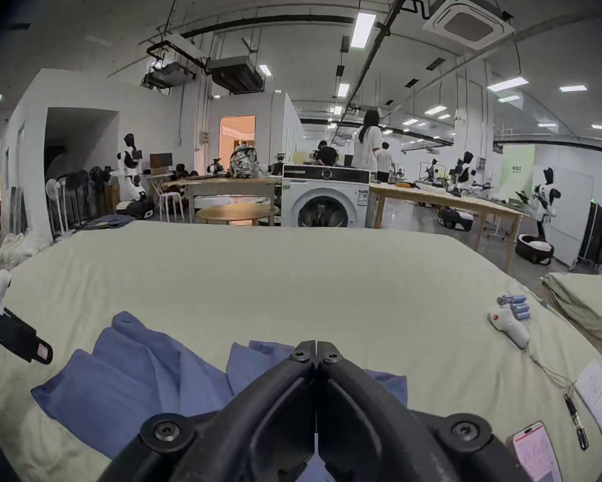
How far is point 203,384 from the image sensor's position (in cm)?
23.6

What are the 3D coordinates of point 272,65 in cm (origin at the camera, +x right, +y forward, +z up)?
(-124.6, 674.4, 698.3)

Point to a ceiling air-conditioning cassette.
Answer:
(468, 21)

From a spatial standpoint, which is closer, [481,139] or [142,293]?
[142,293]

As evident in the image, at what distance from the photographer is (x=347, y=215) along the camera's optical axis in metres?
1.445

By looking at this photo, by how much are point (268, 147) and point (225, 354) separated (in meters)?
6.306

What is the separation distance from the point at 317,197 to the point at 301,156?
6.383 meters

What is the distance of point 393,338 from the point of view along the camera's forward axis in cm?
33.4

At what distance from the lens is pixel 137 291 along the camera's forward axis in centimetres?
41.9

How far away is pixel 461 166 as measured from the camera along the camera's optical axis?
3222 mm

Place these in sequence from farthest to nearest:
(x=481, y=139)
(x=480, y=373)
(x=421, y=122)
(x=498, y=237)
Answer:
(x=421, y=122) → (x=481, y=139) → (x=498, y=237) → (x=480, y=373)

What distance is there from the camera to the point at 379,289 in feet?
1.607

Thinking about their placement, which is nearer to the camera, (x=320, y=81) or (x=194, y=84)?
(x=194, y=84)

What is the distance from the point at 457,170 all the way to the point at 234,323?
15.332ft

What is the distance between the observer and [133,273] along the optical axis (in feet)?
1.613

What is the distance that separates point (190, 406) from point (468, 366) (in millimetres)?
425

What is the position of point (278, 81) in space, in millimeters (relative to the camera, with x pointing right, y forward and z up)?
(-1029, 7305, 6558)

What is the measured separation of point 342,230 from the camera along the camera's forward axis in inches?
37.45
